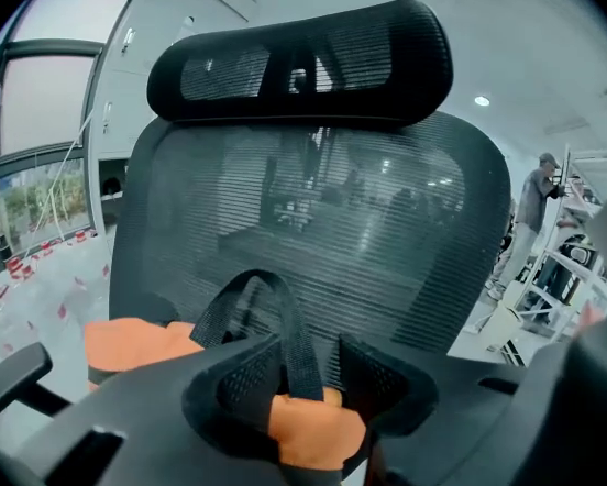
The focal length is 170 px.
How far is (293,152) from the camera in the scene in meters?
0.150

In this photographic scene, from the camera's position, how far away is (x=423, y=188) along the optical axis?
0.391 ft

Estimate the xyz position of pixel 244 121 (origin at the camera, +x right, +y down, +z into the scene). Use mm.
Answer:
(-69, -143, 168)

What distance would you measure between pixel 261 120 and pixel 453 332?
285 mm

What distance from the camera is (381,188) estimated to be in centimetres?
12.8

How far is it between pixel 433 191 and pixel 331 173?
0.297 ft

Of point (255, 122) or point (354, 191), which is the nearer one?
point (354, 191)

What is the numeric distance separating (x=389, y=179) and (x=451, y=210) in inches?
2.41

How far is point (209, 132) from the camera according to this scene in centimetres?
17.9

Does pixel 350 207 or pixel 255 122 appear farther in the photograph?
pixel 255 122

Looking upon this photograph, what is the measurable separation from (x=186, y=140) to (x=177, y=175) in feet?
0.173

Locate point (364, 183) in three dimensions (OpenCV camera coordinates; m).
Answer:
(0.051, -0.051, 0.131)

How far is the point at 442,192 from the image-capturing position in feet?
0.378

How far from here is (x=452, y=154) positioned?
0.371ft

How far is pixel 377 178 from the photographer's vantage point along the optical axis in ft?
0.421

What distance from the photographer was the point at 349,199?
0.438 feet
